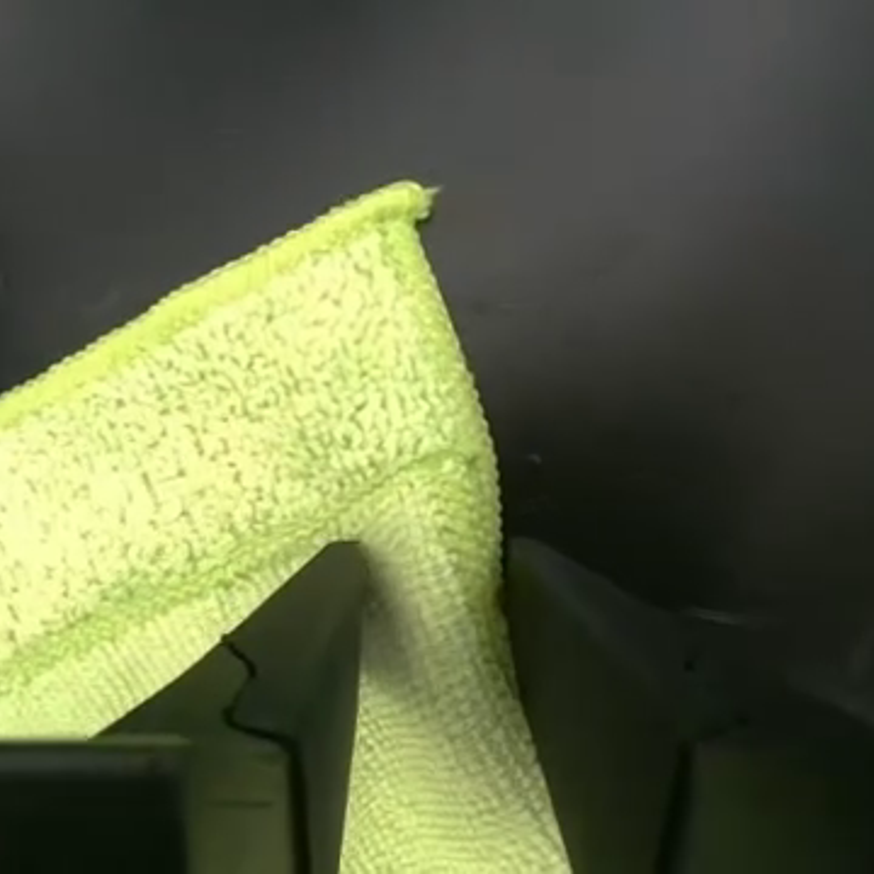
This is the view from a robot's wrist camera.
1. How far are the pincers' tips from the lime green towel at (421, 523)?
9mm.
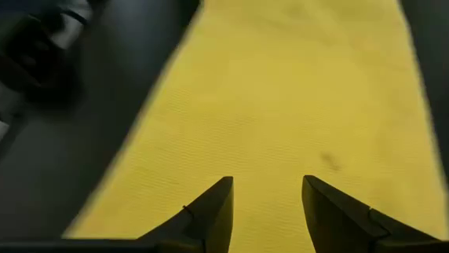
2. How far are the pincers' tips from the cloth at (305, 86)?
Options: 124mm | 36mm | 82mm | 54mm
124mm
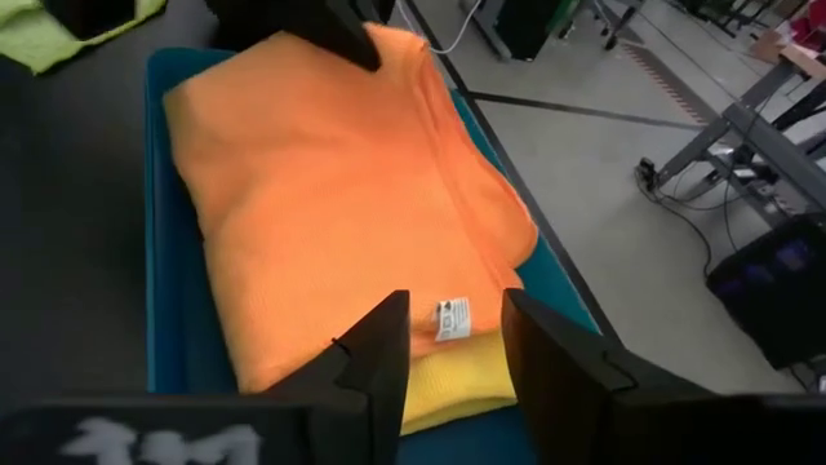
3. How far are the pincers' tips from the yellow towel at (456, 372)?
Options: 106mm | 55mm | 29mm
106mm
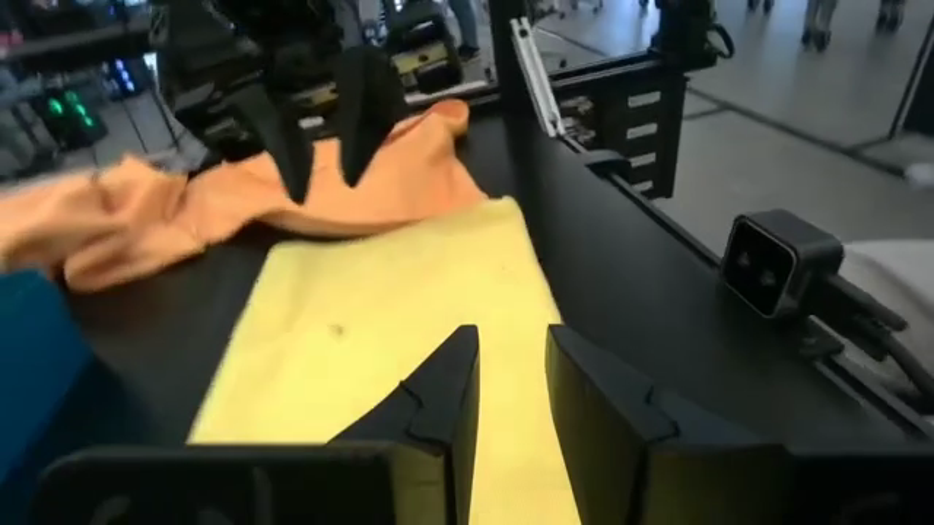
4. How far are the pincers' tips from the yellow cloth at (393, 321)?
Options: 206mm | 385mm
206mm
